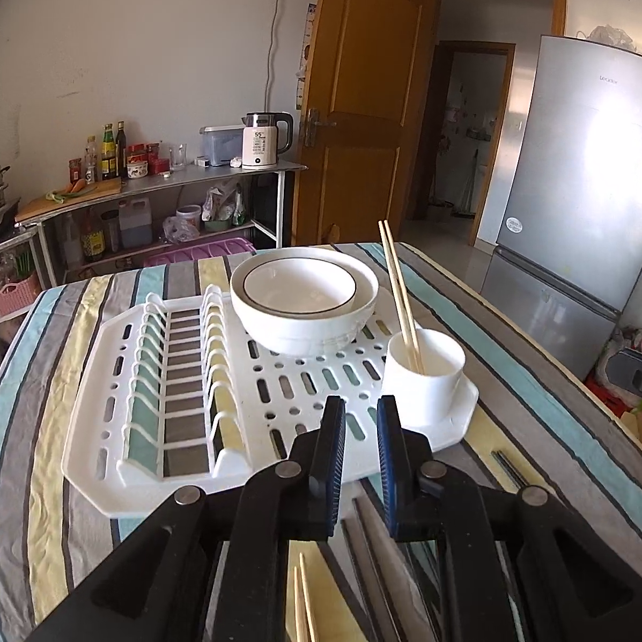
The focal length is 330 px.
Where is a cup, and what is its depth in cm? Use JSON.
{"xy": [422, 396], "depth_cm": 26.3}
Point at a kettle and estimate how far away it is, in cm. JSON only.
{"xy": [262, 149], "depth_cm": 113.4}
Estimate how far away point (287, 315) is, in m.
0.286
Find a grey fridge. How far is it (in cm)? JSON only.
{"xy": [602, 139], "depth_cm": 63.5}
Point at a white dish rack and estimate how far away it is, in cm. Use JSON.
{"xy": [181, 400], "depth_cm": 27.1}
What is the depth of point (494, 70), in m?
2.320
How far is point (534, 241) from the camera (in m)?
0.915
